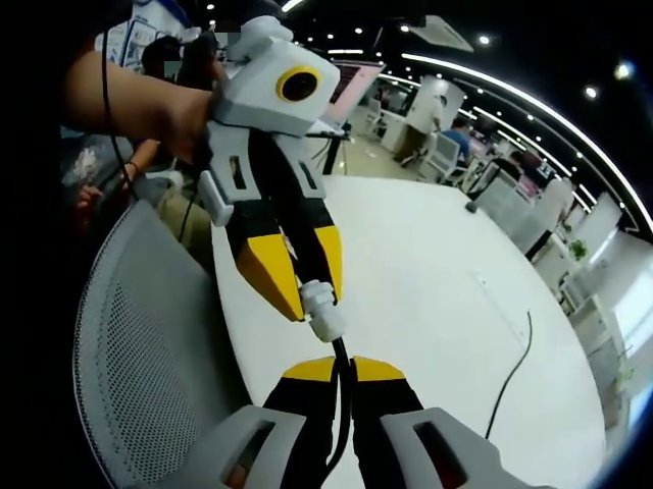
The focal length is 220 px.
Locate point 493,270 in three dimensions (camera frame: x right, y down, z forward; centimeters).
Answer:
(51.2, 5.7, 56.5)

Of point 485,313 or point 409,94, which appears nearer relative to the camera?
point 485,313

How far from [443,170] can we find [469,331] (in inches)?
112.49

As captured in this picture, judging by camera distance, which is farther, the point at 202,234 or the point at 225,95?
the point at 202,234

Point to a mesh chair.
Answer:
[142, 347]

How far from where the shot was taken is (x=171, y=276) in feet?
0.709

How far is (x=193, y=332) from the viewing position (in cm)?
21.4

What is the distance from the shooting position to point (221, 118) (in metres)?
0.098

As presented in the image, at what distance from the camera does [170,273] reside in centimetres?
21.6

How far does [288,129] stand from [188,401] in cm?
27.5

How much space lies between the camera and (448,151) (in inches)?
95.13

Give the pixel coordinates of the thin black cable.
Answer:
[345,392]

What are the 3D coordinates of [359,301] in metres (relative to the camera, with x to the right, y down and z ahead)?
(0.040, 0.080, 0.353)

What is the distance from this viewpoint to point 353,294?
358 millimetres

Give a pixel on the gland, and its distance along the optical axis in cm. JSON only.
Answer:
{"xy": [319, 309], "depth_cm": 11.0}

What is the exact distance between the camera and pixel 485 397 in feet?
0.842

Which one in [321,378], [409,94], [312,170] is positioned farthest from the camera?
[409,94]

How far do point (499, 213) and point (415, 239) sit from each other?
85.7 cm

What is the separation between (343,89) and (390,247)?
50.4 centimetres

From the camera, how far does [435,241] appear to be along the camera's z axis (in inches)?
22.13
